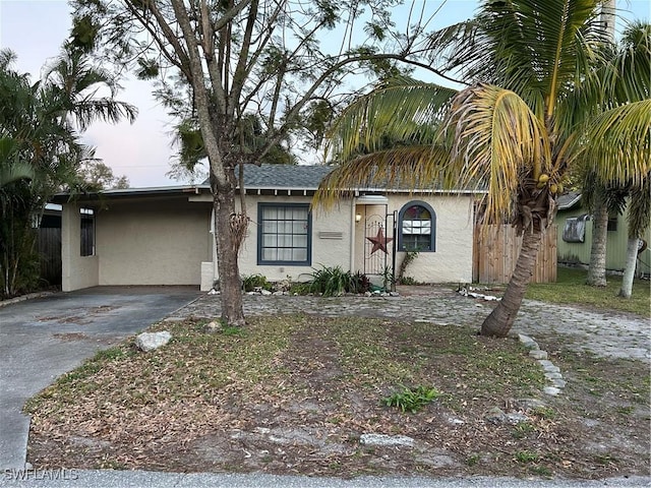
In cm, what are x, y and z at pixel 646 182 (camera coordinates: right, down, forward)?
(667, -128, 951)

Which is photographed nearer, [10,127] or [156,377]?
[156,377]

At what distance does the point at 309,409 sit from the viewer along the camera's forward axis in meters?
4.00

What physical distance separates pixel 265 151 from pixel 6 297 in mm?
7286

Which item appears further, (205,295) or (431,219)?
(431,219)

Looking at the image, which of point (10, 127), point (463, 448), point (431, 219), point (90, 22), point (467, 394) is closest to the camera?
point (463, 448)

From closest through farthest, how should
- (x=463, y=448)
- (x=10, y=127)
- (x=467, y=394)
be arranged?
1. (x=463, y=448)
2. (x=467, y=394)
3. (x=10, y=127)

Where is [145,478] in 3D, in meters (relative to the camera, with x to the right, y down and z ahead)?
(-1.14, 1.49, 2.90)

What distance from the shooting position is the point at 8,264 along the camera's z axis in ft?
33.7

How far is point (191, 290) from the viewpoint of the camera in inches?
496

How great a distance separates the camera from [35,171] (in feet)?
31.4

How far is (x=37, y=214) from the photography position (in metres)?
11.0

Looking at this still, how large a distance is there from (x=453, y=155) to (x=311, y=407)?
8.25ft

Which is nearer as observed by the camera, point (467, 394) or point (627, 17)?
point (467, 394)

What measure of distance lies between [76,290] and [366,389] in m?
10.6

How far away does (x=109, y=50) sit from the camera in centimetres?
867

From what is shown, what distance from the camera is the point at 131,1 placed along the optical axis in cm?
755

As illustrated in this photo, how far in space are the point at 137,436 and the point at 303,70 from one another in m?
7.43

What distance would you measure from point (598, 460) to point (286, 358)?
3270mm

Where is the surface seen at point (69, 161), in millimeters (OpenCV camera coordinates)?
(-6053, -1961, 10828)

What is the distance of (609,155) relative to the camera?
4.60 meters

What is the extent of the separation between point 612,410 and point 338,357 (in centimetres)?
278

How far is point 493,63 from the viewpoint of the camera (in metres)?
5.88
